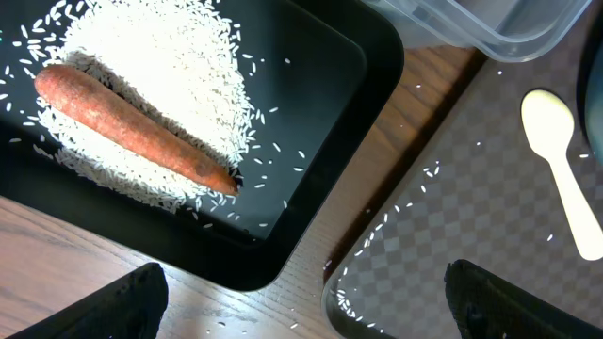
**Depth to the spot at pixel (157, 54), please. Round it. Don't use digits.**
Nineteen centimetres

**Where along the depth axis is the spot at pixel (427, 71), counting from the camera? Round it. Don't use digits.**
Twenty-one centimetres

**Looking at this photo, what's the depth of the spot at pixel (285, 45)? Round it. Don't use digits.**
Nineteen centimetres

**How far from the camera would you say the spot at pixel (16, 112) is? Round it. Don't use digits.**
Nineteen centimetres

**The spot at pixel (376, 235) and the spot at pixel (209, 84): which one is nearer to the camera?**
The spot at pixel (209, 84)

**Depth reading at the spot at pixel (562, 289)? Round it. Don't use digits.**
Twenty-seven centimetres

